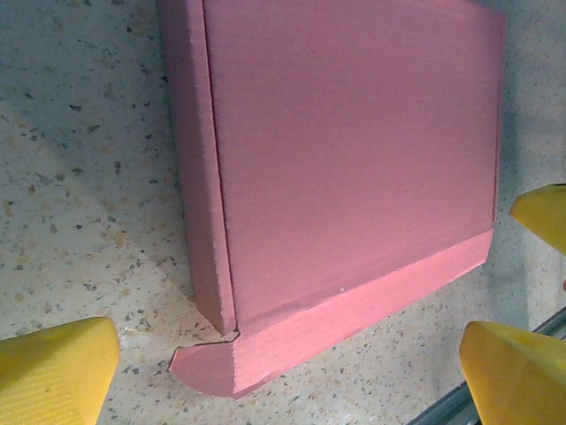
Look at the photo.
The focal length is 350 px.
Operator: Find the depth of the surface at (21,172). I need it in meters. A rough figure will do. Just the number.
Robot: 0.10
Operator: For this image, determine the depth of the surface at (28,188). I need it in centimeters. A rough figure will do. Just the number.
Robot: 10
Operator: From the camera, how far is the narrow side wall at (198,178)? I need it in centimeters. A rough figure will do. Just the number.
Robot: 11
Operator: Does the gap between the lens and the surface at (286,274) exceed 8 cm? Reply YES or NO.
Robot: YES.
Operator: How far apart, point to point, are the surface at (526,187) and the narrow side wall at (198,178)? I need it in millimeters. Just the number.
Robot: 332
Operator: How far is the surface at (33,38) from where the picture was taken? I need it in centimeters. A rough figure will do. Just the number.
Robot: 10
